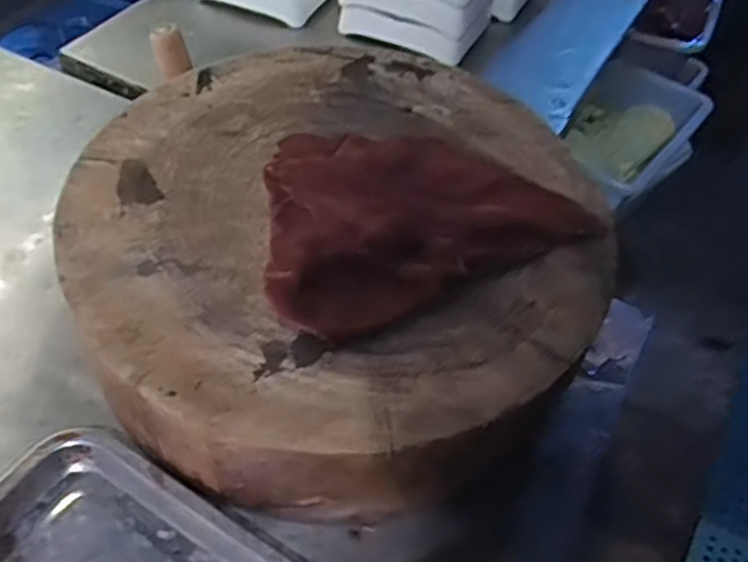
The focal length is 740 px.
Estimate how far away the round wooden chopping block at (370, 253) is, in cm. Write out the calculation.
Opposite edges: (55, 267), (615, 267)
Physical size: about 42.5 cm
Apparent size = 615 - 55 = 560 px
Distance = focal length * physical size / apparent size = 740 * 42.5 / 560 = 56.2 cm
